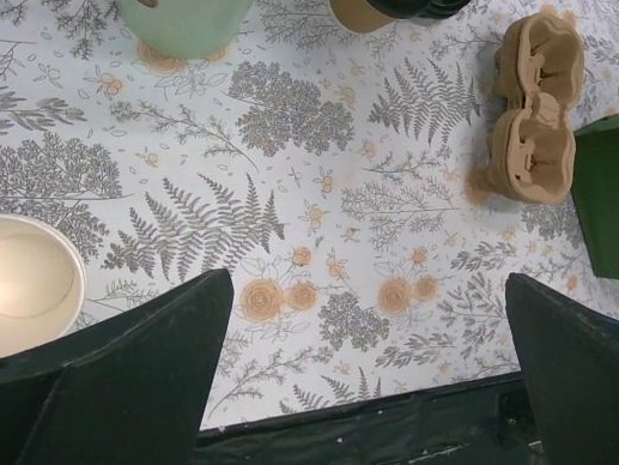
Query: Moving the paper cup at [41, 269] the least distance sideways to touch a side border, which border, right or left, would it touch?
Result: Left.
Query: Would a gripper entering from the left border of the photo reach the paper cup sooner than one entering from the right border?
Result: Yes.
